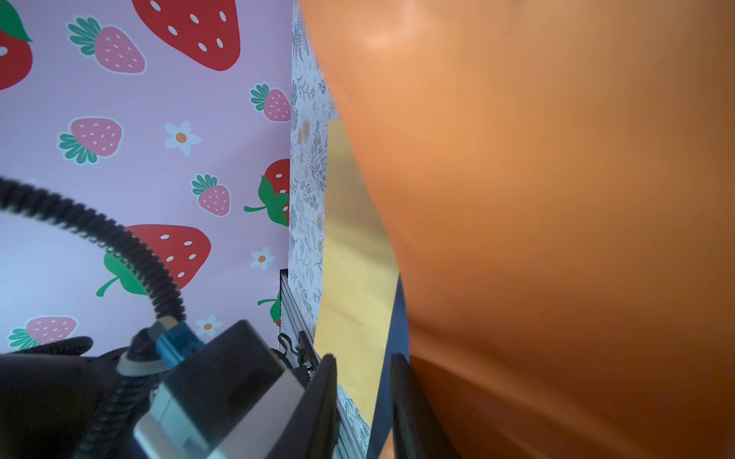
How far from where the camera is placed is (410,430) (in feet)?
0.21

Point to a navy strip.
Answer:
[399, 310]

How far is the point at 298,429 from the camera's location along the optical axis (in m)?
0.06

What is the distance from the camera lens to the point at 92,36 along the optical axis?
43.2 cm

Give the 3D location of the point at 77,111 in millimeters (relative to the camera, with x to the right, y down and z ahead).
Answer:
(-499, -184, 449)

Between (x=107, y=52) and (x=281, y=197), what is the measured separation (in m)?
0.39

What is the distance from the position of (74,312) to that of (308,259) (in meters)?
0.51

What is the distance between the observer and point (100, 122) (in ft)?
1.53

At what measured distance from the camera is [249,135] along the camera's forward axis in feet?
1.93

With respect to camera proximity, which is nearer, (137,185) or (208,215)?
(137,185)

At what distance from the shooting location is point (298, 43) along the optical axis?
0.48 metres

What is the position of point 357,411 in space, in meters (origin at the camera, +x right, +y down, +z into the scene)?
(-0.007, 0.231, 0.341)

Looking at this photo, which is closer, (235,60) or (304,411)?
(304,411)

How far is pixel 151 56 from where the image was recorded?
47.3 centimetres

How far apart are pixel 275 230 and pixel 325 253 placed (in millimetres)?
342

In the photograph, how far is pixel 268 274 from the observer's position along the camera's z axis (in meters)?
0.71

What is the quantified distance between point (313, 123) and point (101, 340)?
2.136 feet

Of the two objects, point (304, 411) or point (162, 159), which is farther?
point (162, 159)
